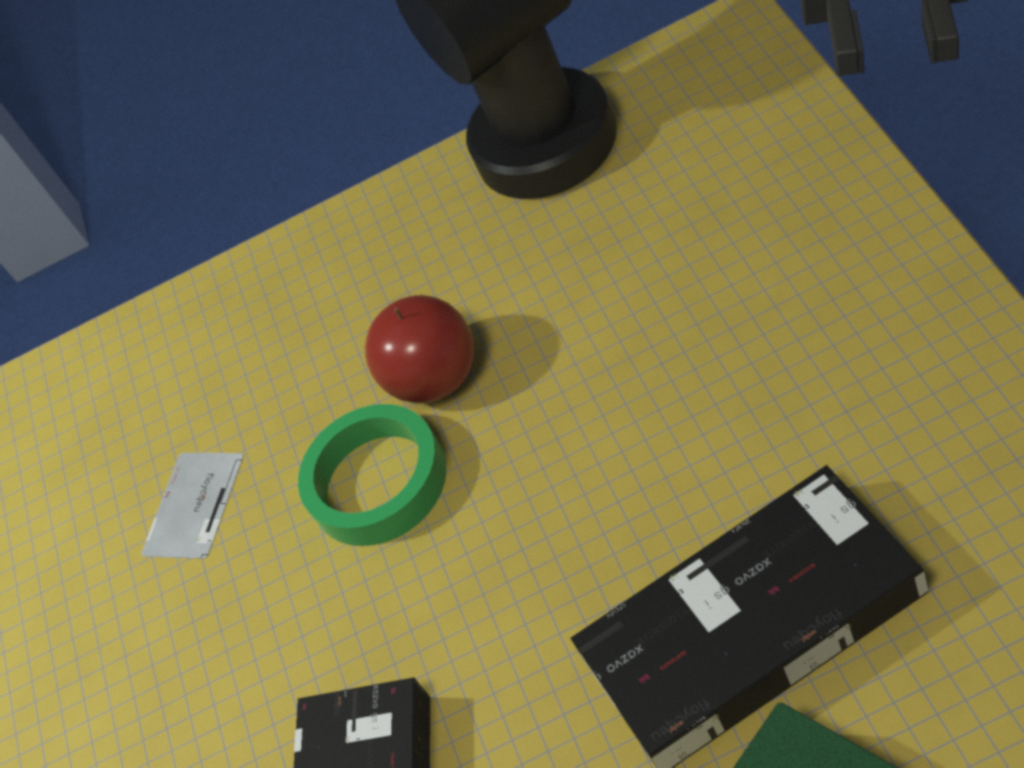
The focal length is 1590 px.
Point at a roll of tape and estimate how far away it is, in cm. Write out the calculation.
Pixel: (392, 511)
Endpoints: (314, 518), (431, 431)
Size in the image = √((431 - 314)² + (518 - 431)²) = 146 px
Real size ≈ 9.7 cm
Depth = focal length · real size / size in the image = 1590 · 9.7 / 146 = 105.6 cm
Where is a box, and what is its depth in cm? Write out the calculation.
Pixel: (749, 617)
Endpoints: (616, 706), (882, 525)
Size in the image = √((882 - 616)² + (706 - 525)²) = 322 px
Real size ≈ 18.4 cm
Depth = focal length · real size / size in the image = 1590 · 18.4 / 322 = 90.9 cm
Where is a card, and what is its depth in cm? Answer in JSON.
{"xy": [192, 505], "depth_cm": 112.3}
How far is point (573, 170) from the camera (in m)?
1.175
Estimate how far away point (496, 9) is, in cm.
107.1
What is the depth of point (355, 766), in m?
0.925
